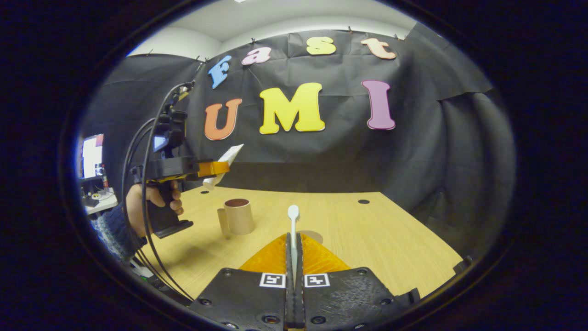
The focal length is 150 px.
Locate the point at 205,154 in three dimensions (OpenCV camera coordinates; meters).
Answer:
(-0.639, -0.122, 0.889)

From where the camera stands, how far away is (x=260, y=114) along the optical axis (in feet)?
2.520

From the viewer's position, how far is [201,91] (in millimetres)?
903

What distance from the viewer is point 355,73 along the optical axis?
61.9 cm

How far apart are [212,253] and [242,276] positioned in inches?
10.30

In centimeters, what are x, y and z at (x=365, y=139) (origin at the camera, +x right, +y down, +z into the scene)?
(32.6, -16.8, 64.4)

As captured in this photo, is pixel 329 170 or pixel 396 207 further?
pixel 329 170

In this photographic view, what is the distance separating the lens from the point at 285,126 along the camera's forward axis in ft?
2.403

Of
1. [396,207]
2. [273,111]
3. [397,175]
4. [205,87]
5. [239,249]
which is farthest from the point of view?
[205,87]

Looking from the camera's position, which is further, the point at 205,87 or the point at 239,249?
the point at 205,87

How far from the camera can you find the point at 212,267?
0.186 meters

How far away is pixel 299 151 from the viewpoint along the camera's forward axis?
0.728 meters

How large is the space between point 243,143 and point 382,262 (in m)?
0.854

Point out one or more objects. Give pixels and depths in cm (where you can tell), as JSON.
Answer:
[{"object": "toothbrush", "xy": [292, 230]}, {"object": "cup", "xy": [238, 216], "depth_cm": 31.1}, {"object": "table", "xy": [390, 239], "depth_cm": 27.1}, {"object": "coaster", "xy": [312, 236]}]

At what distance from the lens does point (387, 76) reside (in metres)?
0.552

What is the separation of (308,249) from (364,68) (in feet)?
3.185

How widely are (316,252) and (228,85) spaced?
1.194 metres

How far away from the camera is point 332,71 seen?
661 millimetres
